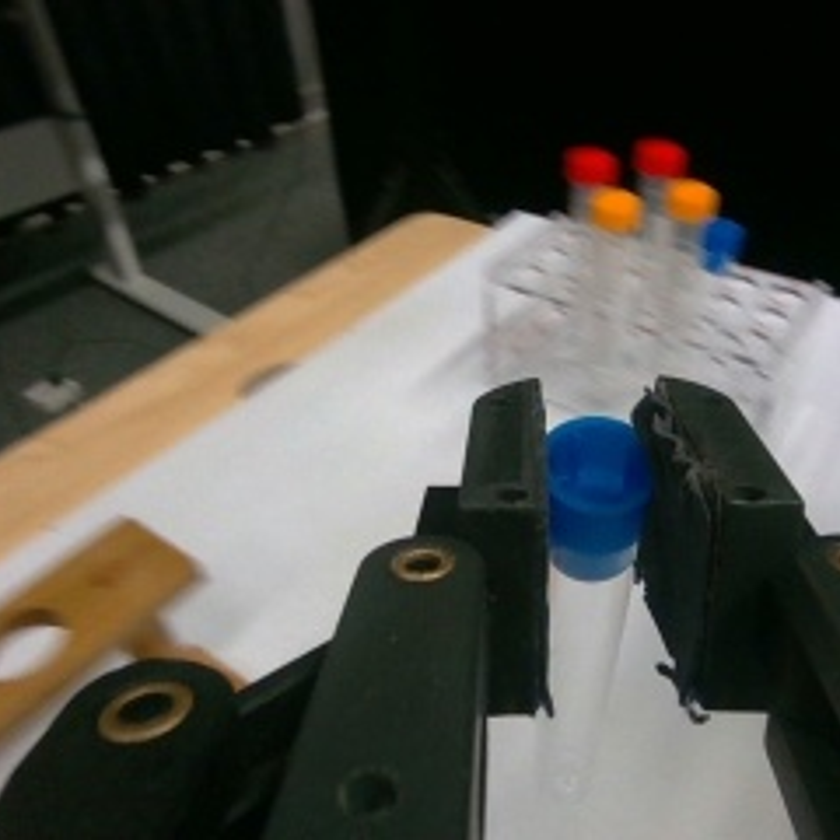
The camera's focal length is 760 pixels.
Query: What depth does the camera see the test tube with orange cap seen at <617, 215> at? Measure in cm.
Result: 33.4cm
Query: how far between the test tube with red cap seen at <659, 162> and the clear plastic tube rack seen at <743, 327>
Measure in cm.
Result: 8.9cm
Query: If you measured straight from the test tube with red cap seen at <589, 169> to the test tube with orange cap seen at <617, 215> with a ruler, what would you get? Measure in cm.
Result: 3.9cm
